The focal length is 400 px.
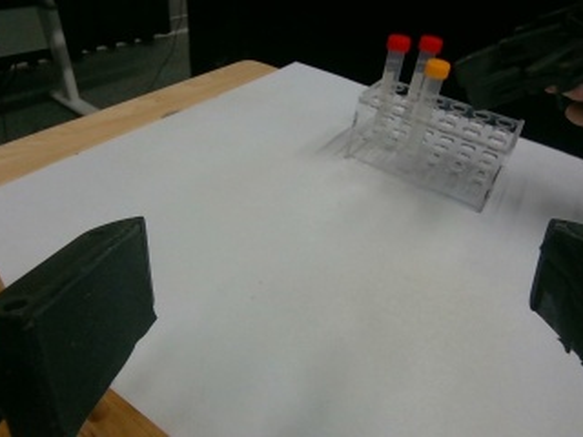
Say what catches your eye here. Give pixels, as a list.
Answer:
- clear rack [450,152]

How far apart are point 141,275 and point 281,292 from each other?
205mm

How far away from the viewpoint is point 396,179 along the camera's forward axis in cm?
41.8

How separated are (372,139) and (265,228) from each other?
0.168 metres

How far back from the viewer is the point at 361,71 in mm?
1113

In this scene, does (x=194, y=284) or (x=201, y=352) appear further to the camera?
(x=194, y=284)

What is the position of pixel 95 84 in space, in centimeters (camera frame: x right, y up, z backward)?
(-92.6, 63.5, -188.4)

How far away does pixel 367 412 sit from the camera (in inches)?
8.77

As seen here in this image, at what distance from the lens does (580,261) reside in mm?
72

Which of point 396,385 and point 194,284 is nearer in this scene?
point 396,385

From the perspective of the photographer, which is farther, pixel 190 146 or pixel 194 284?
pixel 190 146

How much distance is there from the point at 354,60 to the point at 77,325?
1.169 m

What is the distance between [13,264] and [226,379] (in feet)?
0.572

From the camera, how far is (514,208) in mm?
401

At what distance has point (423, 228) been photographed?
1.176 ft

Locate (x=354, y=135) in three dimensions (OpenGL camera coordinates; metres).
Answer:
(0.067, 0.088, -0.419)

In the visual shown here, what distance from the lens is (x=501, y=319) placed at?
0.936 ft

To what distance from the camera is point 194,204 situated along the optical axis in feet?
1.149
